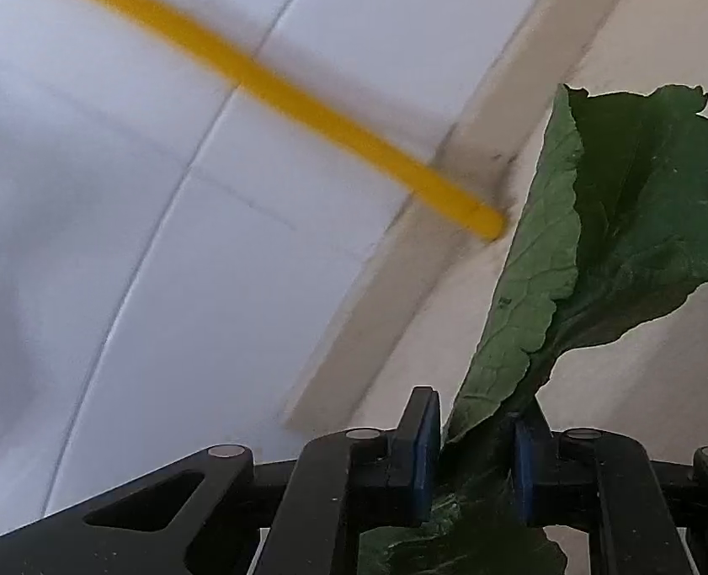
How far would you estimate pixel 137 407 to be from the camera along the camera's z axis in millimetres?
415

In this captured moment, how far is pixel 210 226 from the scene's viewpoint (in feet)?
1.245

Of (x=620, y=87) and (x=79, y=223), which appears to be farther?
(x=79, y=223)

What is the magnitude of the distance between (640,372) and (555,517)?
16.1 centimetres

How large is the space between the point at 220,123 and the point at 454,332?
183 millimetres

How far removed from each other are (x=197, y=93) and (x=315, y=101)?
0.070m

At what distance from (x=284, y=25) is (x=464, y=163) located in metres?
0.138

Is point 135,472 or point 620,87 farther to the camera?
point 135,472

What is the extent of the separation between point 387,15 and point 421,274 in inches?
6.38

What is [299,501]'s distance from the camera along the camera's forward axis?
7.6 centimetres

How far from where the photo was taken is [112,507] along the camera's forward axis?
3.00 inches

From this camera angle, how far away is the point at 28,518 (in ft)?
1.410

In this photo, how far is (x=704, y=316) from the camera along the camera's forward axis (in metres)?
0.206

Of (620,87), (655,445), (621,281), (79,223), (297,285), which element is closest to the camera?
(621,281)

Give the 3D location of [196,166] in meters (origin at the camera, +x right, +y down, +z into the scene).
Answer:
(-0.095, -0.070, 0.363)

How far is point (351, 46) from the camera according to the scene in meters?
0.353

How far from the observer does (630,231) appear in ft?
0.330

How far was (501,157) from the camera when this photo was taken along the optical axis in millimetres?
379

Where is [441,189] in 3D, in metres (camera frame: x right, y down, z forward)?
(0.049, -0.055, 0.351)

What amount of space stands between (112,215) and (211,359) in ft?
0.377

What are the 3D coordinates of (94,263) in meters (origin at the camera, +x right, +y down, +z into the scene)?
(-0.163, -0.014, 0.371)

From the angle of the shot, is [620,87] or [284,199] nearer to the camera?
[620,87]

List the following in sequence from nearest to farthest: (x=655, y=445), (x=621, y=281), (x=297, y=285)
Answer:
(x=621, y=281), (x=655, y=445), (x=297, y=285)
